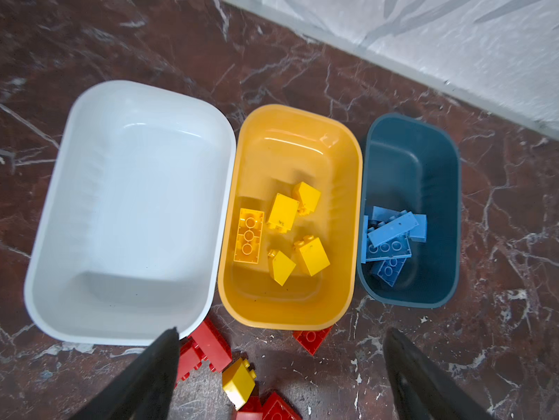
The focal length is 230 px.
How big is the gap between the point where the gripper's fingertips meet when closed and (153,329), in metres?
0.212

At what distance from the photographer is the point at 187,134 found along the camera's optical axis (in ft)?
1.037

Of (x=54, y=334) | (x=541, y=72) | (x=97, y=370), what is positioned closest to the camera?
(x=54, y=334)

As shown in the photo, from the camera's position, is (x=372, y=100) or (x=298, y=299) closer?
(x=298, y=299)

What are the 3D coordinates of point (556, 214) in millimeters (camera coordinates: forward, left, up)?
(499, -592, -9)

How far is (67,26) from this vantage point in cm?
30.0

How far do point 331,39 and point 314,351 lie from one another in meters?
0.471

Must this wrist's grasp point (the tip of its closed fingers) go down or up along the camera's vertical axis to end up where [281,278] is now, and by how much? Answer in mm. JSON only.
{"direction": "down", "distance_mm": 31}

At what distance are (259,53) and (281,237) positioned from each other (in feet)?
0.871

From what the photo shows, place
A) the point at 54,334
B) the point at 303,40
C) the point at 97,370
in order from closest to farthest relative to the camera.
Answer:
the point at 54,334
the point at 97,370
the point at 303,40

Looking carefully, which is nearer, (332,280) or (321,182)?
(332,280)

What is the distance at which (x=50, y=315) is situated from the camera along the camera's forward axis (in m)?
0.219

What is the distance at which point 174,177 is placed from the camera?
0.309m

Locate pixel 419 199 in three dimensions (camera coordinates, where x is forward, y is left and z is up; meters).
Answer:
(0.403, -0.241, 0.017)

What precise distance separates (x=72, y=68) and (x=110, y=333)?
11.90 inches

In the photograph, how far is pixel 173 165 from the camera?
31.1 cm

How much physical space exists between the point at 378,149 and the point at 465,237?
228 millimetres

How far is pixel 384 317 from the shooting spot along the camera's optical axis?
371mm

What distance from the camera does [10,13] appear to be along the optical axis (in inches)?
11.26

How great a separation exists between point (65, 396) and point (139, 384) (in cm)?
30.9

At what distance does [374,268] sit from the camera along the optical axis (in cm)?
35.5

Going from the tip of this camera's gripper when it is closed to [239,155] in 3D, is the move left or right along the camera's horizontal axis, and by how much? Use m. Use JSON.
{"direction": "left", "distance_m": 0.045}

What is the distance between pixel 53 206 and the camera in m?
0.223

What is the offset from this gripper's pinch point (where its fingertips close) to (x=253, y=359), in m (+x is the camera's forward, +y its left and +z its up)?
(0.221, 0.034, -0.136)

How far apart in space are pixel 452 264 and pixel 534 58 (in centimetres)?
38.0

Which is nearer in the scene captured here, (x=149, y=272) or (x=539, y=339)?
(x=149, y=272)

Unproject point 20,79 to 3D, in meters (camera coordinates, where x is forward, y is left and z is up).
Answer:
(0.282, 0.309, 0.146)
